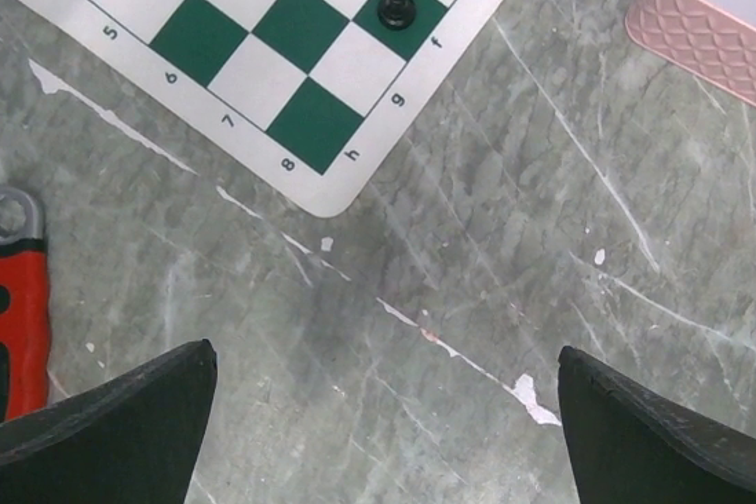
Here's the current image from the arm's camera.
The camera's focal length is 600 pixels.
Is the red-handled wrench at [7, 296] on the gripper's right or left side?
left
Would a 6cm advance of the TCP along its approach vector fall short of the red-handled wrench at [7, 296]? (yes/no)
yes
